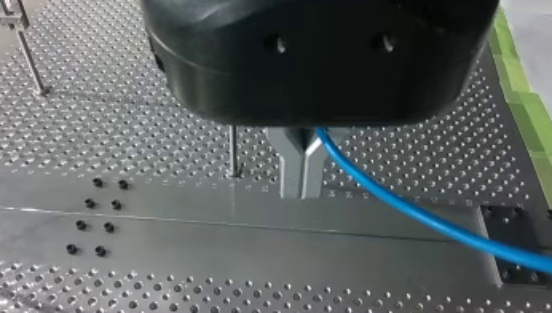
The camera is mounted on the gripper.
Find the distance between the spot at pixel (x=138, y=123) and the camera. 25.1 in
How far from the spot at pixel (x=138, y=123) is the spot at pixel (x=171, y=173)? 4.0 in
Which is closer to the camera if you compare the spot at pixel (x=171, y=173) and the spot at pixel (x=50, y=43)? the spot at pixel (x=171, y=173)
